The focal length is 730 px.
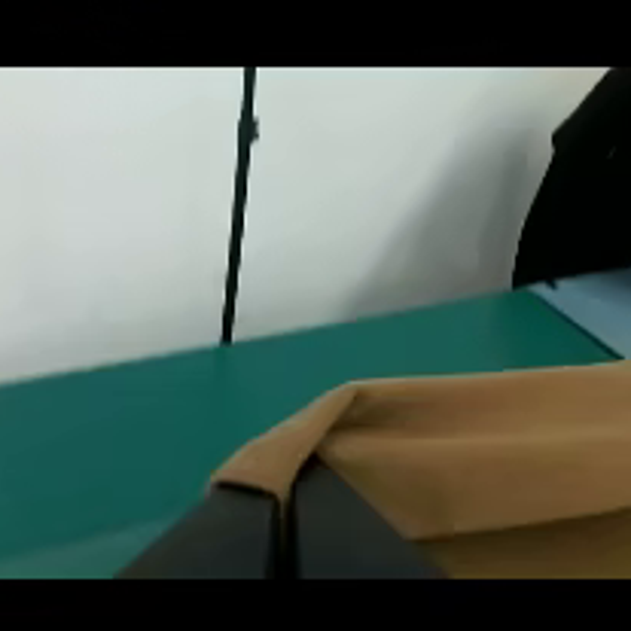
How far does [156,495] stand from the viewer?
0.854 m

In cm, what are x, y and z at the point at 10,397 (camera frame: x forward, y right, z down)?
(94.9, -40.2, 10.9)

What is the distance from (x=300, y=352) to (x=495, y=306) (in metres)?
0.402

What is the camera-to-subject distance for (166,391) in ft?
3.298

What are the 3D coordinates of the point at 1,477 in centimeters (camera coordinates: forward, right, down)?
(84.0, -36.8, 19.0)

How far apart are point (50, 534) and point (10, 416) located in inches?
8.03

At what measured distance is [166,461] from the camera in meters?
0.900

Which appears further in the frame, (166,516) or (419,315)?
(419,315)

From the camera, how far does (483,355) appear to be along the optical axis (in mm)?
1186

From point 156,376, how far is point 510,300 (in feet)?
2.186

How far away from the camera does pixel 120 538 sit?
79.6 centimetres

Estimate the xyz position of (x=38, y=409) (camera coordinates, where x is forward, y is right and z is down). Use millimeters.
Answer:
(939, -362, 123)

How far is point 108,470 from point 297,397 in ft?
0.939

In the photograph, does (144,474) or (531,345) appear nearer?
(144,474)

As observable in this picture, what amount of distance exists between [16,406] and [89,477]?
16.0 centimetres

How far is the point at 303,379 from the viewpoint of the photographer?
42.14 inches

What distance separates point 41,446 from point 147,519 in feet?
0.579

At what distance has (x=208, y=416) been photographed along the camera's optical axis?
38.51 inches

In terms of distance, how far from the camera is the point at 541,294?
1347 mm

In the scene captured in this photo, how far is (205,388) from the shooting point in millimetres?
1022
